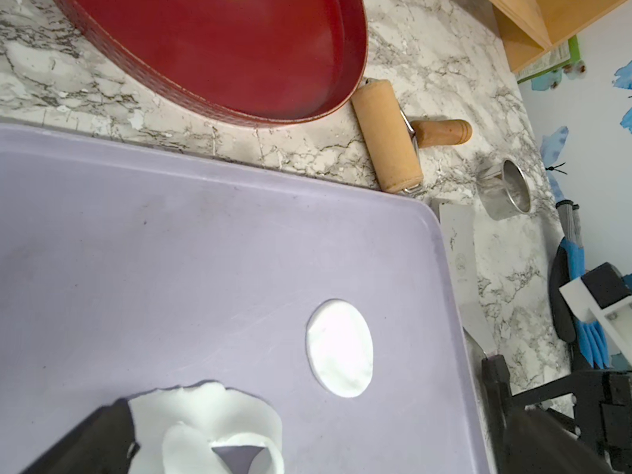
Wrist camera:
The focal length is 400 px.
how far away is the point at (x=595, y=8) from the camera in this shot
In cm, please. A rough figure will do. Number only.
60

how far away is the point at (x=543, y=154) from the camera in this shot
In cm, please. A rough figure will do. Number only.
75

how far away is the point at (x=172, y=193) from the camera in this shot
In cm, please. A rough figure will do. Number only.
24

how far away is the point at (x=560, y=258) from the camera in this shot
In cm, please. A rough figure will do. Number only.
58

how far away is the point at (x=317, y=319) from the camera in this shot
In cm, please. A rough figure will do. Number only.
29

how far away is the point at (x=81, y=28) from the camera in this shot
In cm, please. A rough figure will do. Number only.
22

